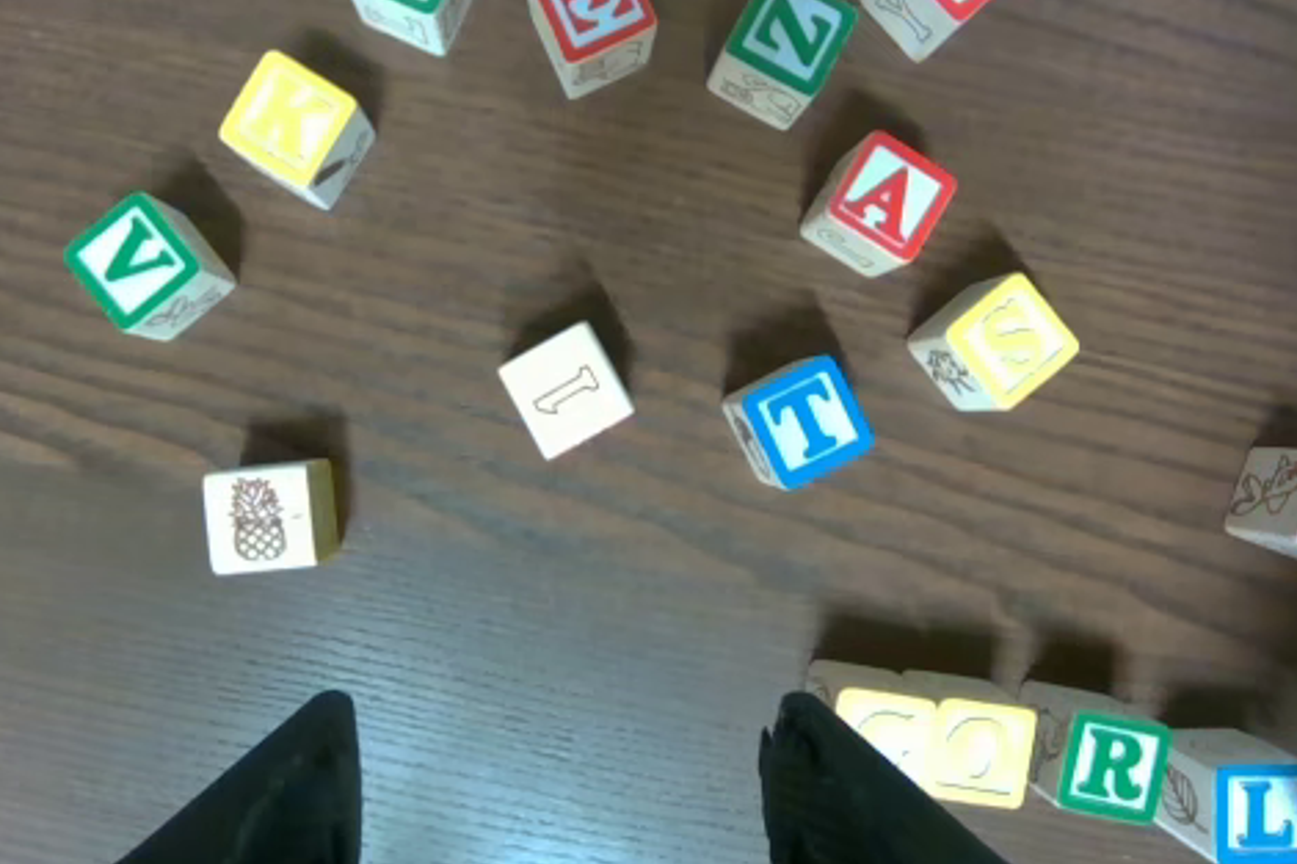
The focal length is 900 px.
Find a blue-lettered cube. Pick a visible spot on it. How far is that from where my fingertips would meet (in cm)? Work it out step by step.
Where the fingertips would meet: pixel (545, 747), depth ~ 9.5 cm
Blue-lettered cube: pixel (804, 432), depth ~ 25.9 cm
Forward = object depth - fingertip depth = 25.9 - 9.5 = 16.4 cm
Right of the fingertips ~ 7.3 cm
Down from the fingertips ~ -3.3 cm
Straight-line distance = sqrt(forward**2 + right**2 + down**2) = sqrt(16.4**2 + 7.3**2 + (-3.3)**2) = 18.3 cm
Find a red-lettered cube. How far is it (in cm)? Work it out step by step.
Position in the image: (870, 222)
Opposite edges: (844, 263), (913, 153)
Apparent span = sqrt((913 - 844)**2 + (263 - 153)**2) = 130 px
Physical span ~ 3.7 cm
Distance = focal length * physical span / apparent span = 900 * 3.7 / 130 = 25.6 cm
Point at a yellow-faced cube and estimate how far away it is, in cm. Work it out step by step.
Position in the image: (302, 136)
Opposite edges: (240, 93), (357, 166)
Apparent span = sqrt((357 - 240)**2 + (166 - 93)**2) = 138 px
Physical span ~ 3.8 cm
Distance = focal length * physical span / apparent span = 900 * 3.8 / 138 = 24.8 cm
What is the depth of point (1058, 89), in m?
0.289
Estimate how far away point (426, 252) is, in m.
0.287
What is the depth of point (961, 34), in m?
0.288
